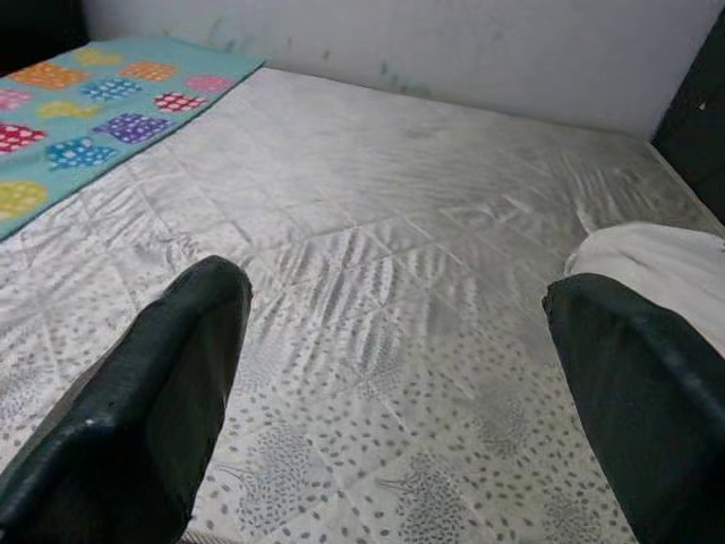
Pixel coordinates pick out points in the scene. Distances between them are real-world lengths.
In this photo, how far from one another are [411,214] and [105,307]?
548 millimetres

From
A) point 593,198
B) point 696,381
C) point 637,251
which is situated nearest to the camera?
point 696,381

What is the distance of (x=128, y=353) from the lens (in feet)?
0.207

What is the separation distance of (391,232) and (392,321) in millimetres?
228

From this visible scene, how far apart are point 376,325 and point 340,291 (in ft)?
0.276

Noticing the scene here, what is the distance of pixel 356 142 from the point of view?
1.136m

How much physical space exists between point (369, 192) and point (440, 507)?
630 millimetres

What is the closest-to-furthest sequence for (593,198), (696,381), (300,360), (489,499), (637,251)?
1. (696,381)
2. (489,499)
3. (300,360)
4. (637,251)
5. (593,198)

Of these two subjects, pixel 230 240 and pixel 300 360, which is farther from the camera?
pixel 230 240

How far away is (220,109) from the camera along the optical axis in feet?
3.898

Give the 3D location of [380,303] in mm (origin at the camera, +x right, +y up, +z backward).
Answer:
(25, -52, -692)

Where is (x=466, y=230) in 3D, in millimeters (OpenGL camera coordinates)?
(197, 73, -889)

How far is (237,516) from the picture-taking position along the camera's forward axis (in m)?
0.436

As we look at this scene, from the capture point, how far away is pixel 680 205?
3.625ft

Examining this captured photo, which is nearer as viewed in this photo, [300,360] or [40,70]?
[300,360]

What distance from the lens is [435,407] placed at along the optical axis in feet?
1.838

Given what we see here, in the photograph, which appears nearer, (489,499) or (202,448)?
(202,448)

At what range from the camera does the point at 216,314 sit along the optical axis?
8.0 cm

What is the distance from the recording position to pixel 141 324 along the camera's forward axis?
6.9cm

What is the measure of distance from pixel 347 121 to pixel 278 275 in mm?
665

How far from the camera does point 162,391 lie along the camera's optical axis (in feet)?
0.198

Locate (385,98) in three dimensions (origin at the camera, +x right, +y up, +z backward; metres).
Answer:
(0.068, 0.524, -1.416)

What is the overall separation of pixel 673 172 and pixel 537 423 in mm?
1025
